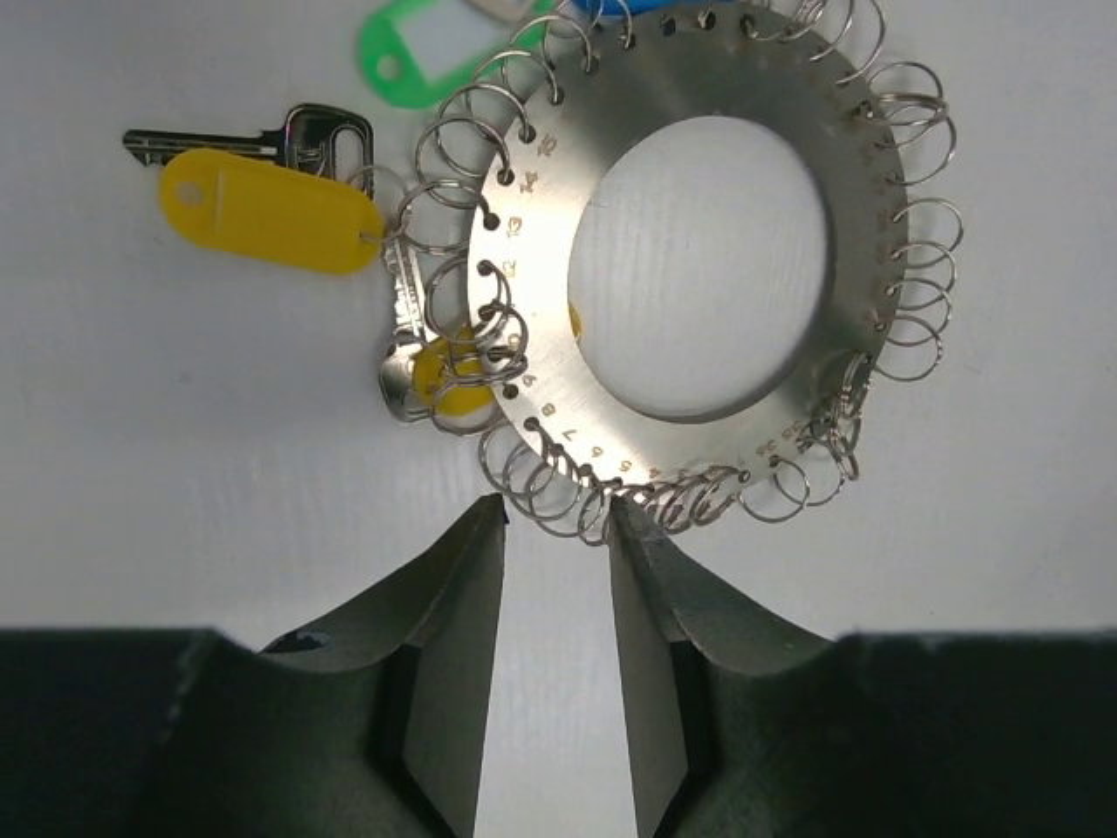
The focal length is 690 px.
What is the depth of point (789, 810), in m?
0.042
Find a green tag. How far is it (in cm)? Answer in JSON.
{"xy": [390, 68], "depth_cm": 15.6}
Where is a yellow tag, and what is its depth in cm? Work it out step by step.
Position in the image: (227, 201)
Edge pixels: (260, 259), (280, 167)
Span in pixels = sqrt((280 - 260)^2 + (259 - 167)^2) = 94 px
True span ≈ 2.1 cm
Depth = focal length * true span / span in pixels = 690 * 2.1 / 94 = 15.4 cm
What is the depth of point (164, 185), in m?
0.148
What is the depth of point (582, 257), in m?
0.185
